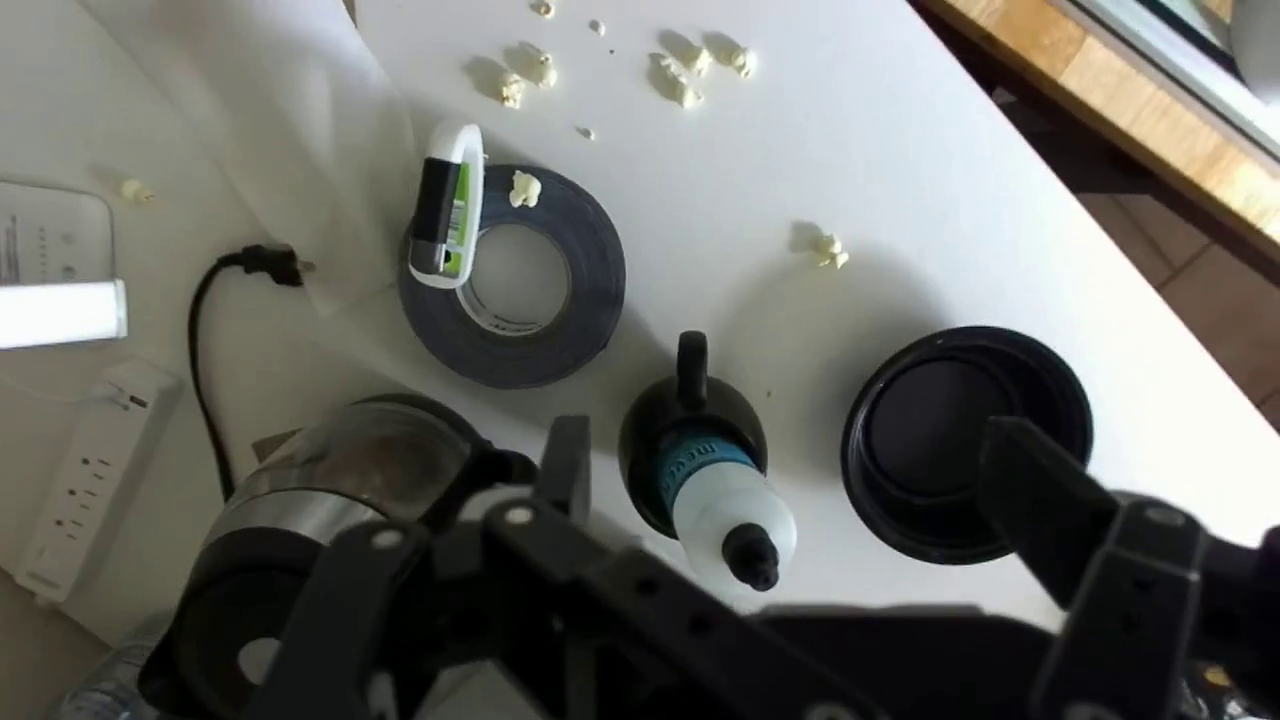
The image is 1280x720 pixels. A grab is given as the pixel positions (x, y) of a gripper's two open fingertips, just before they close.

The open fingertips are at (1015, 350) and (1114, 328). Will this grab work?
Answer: No

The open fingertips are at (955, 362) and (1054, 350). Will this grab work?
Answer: No

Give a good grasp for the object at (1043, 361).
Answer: [[852, 527], [892, 482]]

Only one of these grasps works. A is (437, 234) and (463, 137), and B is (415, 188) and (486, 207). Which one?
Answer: B

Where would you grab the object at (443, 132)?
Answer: [[411, 196], [486, 216]]

